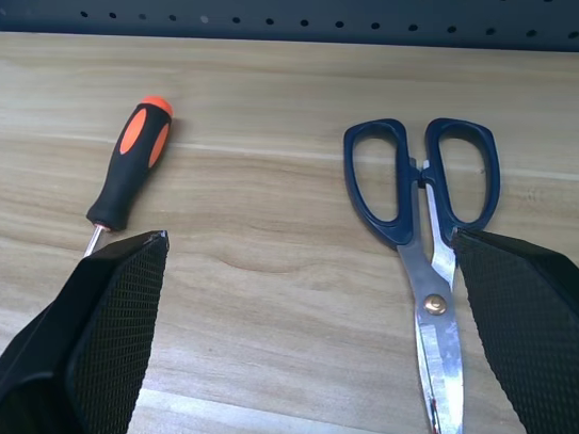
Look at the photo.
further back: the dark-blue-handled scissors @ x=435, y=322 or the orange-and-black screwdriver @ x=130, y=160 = the orange-and-black screwdriver
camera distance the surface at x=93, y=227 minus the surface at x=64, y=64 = -8 cm
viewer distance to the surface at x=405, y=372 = 19 cm
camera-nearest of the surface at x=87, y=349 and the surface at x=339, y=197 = the surface at x=87, y=349
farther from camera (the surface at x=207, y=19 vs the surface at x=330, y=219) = the surface at x=207, y=19
